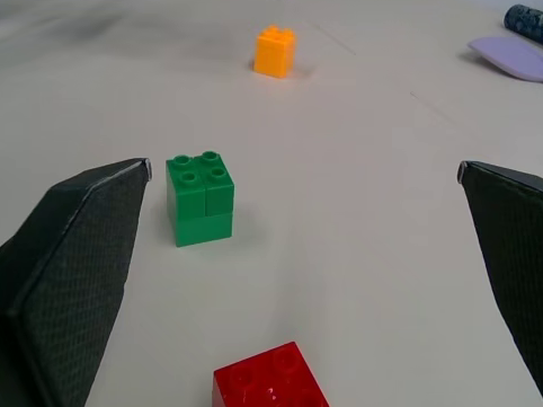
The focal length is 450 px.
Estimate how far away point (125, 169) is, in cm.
8.9
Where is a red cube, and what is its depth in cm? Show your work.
Position in the image: (270, 383)
Endpoints: (213, 378), (314, 378)
Apparent size = 314 − 213 = 101 px
Actual size ≈ 3.3 cm
Depth = focal length × actual size ÷ apparent size = 450 × 3.3 ÷ 101 = 14.7 cm
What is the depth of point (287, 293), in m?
0.215
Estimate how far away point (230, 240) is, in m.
0.241
